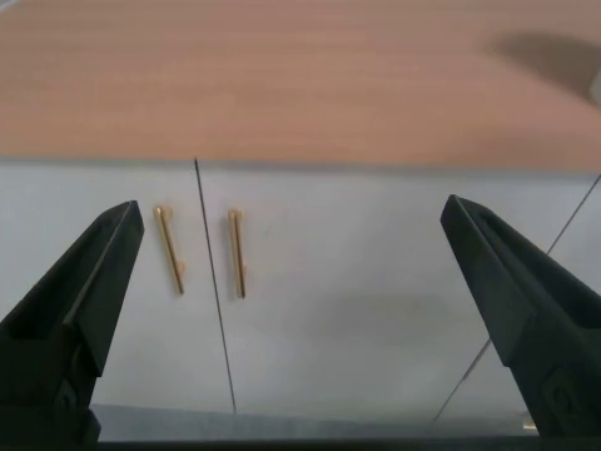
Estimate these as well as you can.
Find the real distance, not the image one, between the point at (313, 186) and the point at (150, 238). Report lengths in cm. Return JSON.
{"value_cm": 21.0}
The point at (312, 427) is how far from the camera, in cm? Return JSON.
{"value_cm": 99.2}
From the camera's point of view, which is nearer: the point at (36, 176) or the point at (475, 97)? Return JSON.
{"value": "point at (36, 176)"}
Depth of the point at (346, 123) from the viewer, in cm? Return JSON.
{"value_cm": 40.9}
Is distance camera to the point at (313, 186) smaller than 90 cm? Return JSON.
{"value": true}
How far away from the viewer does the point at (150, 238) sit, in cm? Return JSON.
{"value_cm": 47.4}
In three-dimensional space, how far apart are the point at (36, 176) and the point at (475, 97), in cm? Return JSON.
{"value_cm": 48.3}
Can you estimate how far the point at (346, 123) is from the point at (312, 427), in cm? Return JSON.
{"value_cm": 83.6}
